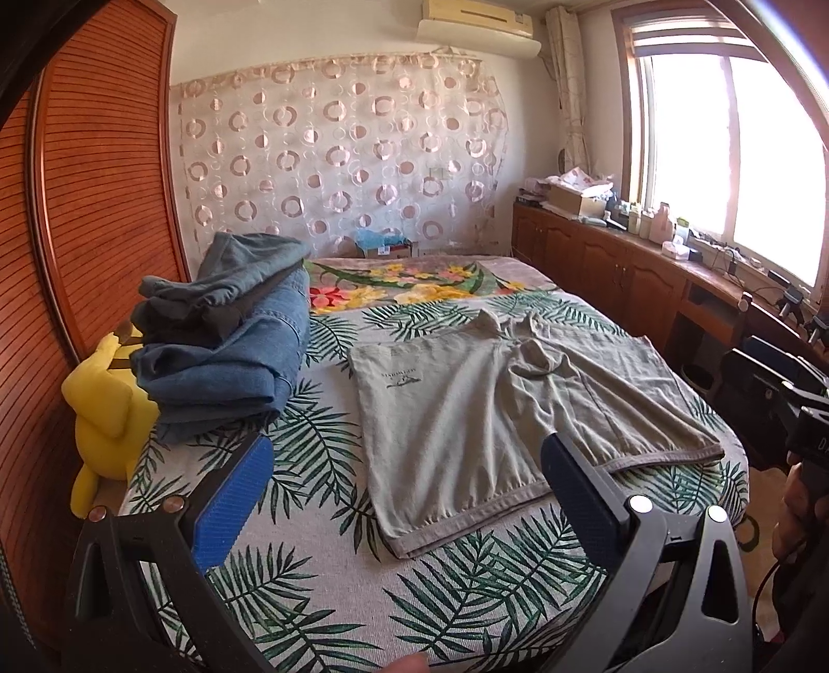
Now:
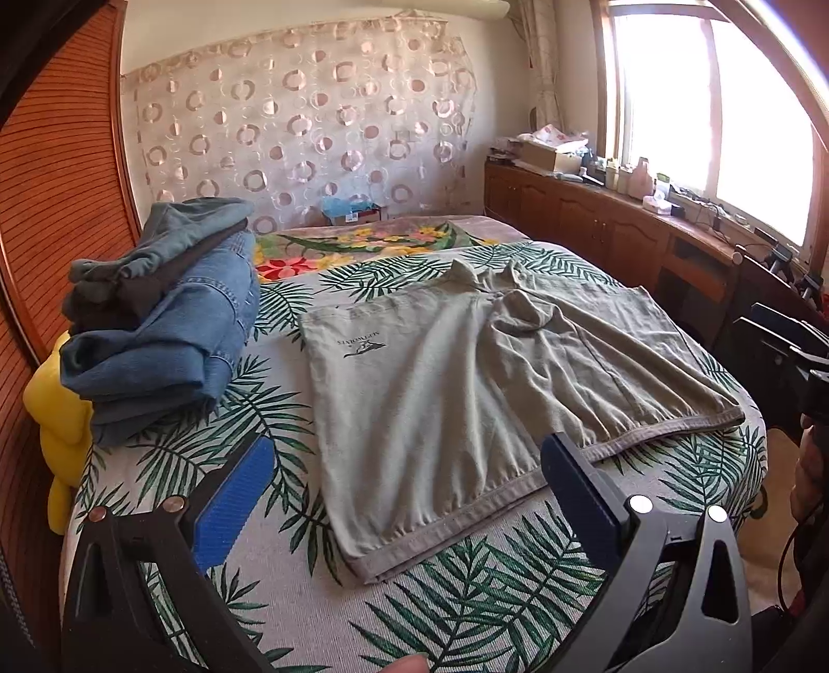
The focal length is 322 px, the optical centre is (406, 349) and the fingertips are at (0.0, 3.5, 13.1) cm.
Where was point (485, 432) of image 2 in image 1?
[497, 453]
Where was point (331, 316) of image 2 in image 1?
[376, 352]
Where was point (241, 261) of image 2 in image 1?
[302, 298]
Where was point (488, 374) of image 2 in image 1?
[503, 408]
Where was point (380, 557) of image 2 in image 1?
[412, 539]
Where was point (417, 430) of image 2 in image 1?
[444, 449]
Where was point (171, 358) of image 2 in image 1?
[249, 376]
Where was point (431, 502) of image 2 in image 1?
[453, 502]
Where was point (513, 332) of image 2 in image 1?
[526, 375]
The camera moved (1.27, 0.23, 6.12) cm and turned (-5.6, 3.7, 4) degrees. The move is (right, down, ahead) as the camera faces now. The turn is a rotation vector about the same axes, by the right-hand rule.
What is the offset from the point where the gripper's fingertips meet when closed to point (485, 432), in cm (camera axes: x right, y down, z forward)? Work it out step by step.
Same point in image 1: (497, 453)
Lens distortion: too large to triangulate
Depth by eye: about 19.8 cm
Right of the camera: about 5.1 cm
Down from the camera: about 5.4 cm
From the fingertips = (right, down, depth) - fingertips = (5.1, 5.4, 19.8) - (0.0, 3.5, 13.1) = (5.1, 1.9, 6.7) cm
Between the fingers? no
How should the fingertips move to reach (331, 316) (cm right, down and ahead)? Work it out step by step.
Same point in image 1: (376, 352)
Lens distortion: small
Without the rotation = (376, 352) rotated by (5.6, -3.7, -4) degrees = (354, 323)
Parallax in x = 354 - 331 = 23 px
Pixels from centre = 354 - 406 = -52 px
Depth = (focal length * move right - pixels from centre * move ahead) / parallax = (322 * 1.27 - (-52) * 6.12) / 23 = (408.94 - (-318.24)) / 23 = 727.18 / 23 = 31.6 cm
Right of the camera: about -7.5 cm
Down from the camera: about -3.3 cm
From the fingertips = (right, down, depth) - fingertips = (-7.5, -3.3, 31.6) - (0.0, 3.5, 13.1) = (-7.5, -6.8, 18.5) cm
Between the fingers? no
